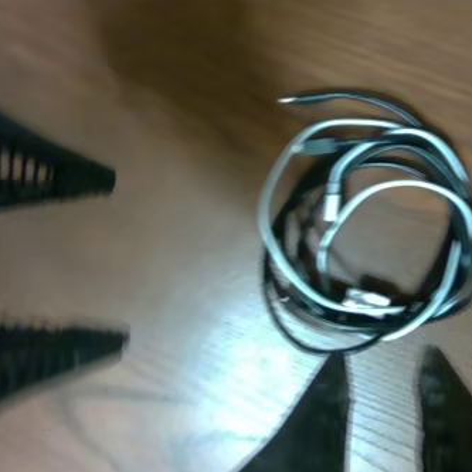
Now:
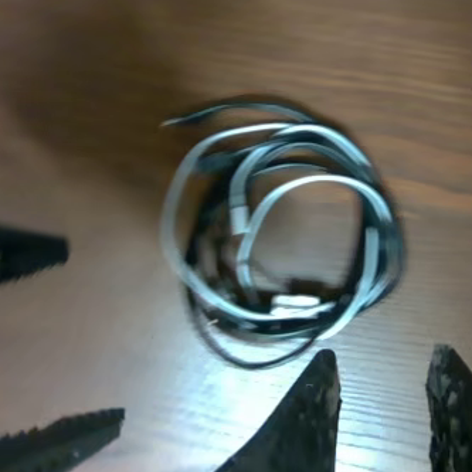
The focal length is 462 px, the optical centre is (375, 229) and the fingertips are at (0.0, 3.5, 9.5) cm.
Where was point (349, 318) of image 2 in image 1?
[415, 326]
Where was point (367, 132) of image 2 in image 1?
out of view
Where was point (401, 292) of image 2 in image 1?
[470, 312]
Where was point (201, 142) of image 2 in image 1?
[312, 126]
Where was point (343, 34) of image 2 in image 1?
[470, 48]
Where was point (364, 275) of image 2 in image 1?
[440, 288]
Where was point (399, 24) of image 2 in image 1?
out of view
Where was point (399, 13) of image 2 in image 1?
out of view
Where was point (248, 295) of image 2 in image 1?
[322, 281]
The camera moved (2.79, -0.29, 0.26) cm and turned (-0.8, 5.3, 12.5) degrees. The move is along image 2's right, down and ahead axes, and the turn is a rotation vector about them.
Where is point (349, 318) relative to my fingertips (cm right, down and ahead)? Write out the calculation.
In image 1: (415, 326)
Lens distortion: small
Corrected for the turn = (415, 326) rotated by (0.8, -5.3, -12.5) degrees = (392, 313)
Shift in x = 392 - 349 = 43 px
Pixels from centre = 392 - 375 = 17 px
Depth = (focal length * move right - pixels from centre * move ahead) / shift = (462 * 2.79 - 17 * 0.26) / 43 = (1288.98 - 4.42) / 43 = 1284.56 / 43 = 29.9 cm
Right of the camera = (x - centre x) * depth / focal length = (349 - 375) * 29.9 / 462 = -1.7 cm
Down from the camera = (y - centre y) * depth / focal length = (318 - 229) * 29.9 / 462 = 5.8 cm
From the fingertips = (right, down, depth) - fingertips = (-1.7, 5.8, 29.9) - (0.0, 3.5, 9.5) = (-1.7, 2.3, 20.4) cm
Between the fingers? no
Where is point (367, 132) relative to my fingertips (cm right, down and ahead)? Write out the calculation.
In image 1: out of view, so can't triangulate
Depth: about 30.0 cm
Right of the camera = (x - centre x) * depth / focal length = (367 - 375) * 30.0 / 462 = -0.5 cm
Down from the camera = (y - centre y) * depth / focal length = (132 - 229) * 30.0 / 462 = -6.3 cm
From the fingertips = (right, down, depth) - fingertips = (-0.5, -6.3, 30.0) - (0.0, 3.5, 9.5) = (-0.5, -9.8, 20.5) cm
Between the fingers? no
